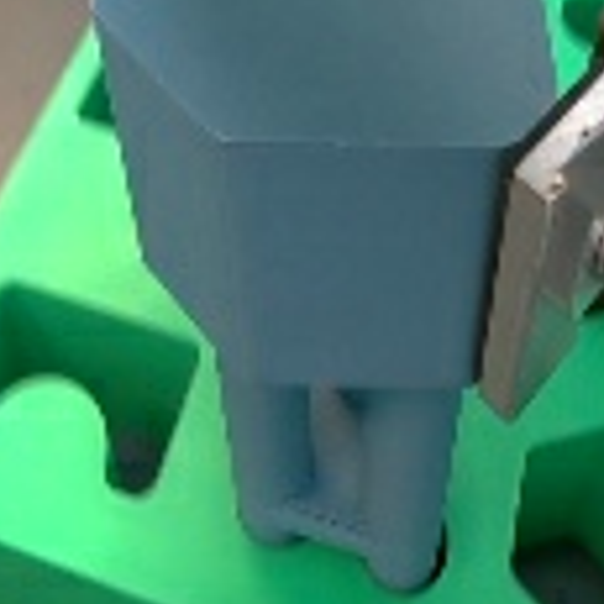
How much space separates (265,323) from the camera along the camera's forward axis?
0.470 ft

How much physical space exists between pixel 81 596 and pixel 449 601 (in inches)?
3.57

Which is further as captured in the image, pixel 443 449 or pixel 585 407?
pixel 585 407

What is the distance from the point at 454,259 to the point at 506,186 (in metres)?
0.013

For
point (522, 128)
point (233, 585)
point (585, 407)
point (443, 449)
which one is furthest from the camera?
point (585, 407)

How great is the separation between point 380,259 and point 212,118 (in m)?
0.031

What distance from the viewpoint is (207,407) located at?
21.4 centimetres

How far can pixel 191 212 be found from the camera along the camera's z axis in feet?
0.458

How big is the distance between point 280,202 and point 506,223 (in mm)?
34

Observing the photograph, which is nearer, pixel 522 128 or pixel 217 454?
pixel 522 128

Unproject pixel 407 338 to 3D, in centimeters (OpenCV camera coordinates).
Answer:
(1.8, 0.5, 14.2)

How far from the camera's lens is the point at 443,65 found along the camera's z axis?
0.128m

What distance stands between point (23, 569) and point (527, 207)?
0.149 meters

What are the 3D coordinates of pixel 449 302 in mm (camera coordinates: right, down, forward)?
(25, 0, 136)

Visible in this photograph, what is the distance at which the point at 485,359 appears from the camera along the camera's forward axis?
5.40 inches

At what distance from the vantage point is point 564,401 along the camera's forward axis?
213 mm

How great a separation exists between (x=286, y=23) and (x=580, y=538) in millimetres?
167

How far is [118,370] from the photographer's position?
246mm

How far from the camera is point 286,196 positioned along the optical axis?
0.127m

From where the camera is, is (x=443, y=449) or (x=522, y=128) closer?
(x=522, y=128)

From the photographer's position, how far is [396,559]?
183mm

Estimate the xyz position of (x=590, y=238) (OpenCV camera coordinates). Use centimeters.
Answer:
(4.2, -0.7, 11.7)

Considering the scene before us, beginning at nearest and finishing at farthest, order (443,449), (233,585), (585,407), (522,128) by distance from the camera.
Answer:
1. (522,128)
2. (443,449)
3. (233,585)
4. (585,407)
